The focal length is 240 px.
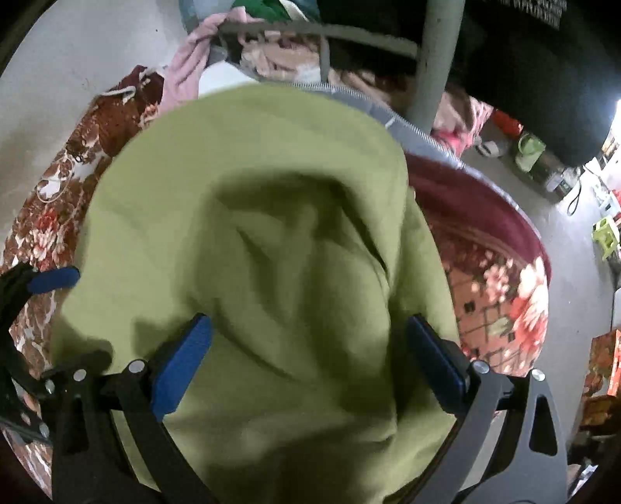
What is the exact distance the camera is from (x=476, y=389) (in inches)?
2.20

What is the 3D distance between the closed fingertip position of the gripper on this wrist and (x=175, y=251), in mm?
95

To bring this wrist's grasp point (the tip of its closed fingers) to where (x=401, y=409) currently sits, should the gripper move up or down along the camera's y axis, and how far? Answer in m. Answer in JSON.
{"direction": "down", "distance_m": 0.044}

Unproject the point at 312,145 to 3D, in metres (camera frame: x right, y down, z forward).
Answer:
(0.001, -0.060, 0.125)

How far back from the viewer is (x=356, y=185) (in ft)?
0.379

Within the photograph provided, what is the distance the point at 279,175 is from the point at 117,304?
132 millimetres

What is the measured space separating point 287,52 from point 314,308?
1.670ft

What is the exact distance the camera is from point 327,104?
13.4 cm

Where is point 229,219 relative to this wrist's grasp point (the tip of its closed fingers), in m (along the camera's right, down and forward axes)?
(-0.047, -0.055, 0.000)

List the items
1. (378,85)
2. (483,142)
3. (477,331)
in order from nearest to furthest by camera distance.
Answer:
(477,331)
(378,85)
(483,142)

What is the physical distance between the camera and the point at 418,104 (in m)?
0.301

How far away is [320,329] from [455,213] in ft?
0.753

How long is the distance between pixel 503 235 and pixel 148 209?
351 mm

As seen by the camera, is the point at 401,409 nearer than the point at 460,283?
Yes

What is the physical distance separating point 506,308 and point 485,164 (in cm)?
150.3

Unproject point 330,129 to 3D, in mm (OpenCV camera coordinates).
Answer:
(12, -72, 128)

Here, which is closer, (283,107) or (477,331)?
(283,107)

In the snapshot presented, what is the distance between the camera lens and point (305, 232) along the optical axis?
0.122 m

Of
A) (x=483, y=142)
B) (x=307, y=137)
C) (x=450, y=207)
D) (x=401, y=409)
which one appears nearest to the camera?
(x=401, y=409)

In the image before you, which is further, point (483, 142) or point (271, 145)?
point (483, 142)

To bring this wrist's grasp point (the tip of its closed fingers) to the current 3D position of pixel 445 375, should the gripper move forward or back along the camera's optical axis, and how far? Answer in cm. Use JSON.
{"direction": "back", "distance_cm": 5.7}

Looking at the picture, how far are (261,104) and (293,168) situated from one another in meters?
0.059

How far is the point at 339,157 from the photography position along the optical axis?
121 mm

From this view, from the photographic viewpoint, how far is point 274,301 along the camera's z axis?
11.7cm

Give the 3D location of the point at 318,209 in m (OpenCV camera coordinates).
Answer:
(0.004, -0.022, 0.123)

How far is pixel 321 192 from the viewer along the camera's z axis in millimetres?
125

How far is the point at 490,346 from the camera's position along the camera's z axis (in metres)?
0.193
